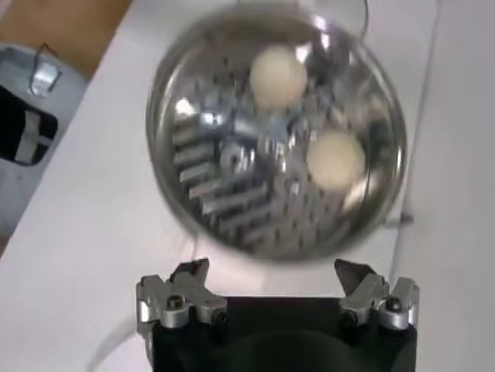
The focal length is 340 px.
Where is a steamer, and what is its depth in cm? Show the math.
Location: (184, 166)
Edges: (148, 140), (404, 122)
Apparent size = sqrt((404 - 148)^2 + (140 - 122)^2) = 257 px
Actual size: about 28.6 cm
Distance from the camera = focal length * actual size / apparent size = 340 * 28.6 / 257 = 37.8 cm
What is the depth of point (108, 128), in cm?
53.7
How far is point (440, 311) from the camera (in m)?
0.586
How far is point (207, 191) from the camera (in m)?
0.399
